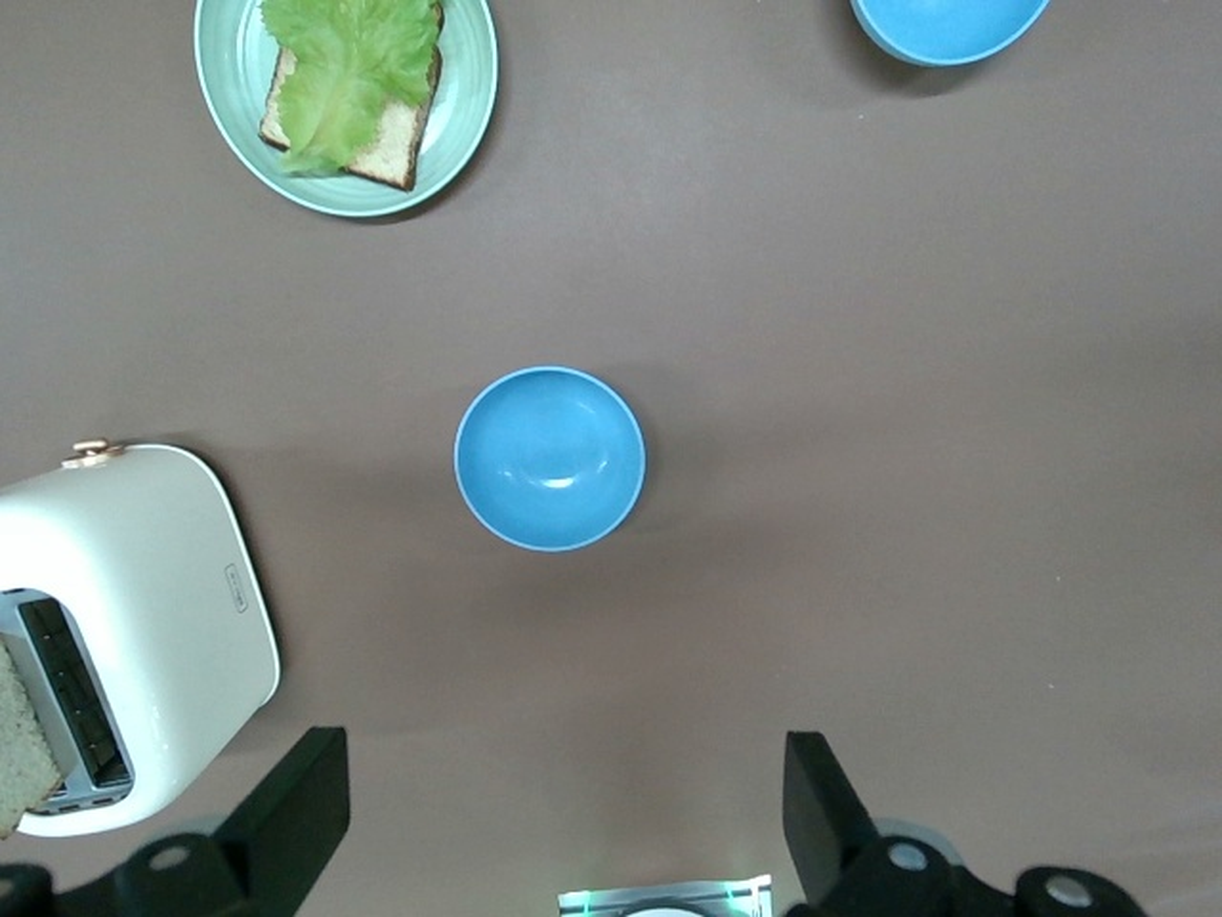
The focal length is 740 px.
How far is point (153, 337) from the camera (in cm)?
55.3
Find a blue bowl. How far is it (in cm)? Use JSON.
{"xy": [548, 447], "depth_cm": 56.2}
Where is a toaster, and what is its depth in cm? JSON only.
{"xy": [138, 639], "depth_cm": 45.0}
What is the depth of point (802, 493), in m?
0.583
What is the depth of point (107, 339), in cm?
55.2
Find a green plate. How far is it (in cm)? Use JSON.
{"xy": [235, 48], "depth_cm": 49.5}
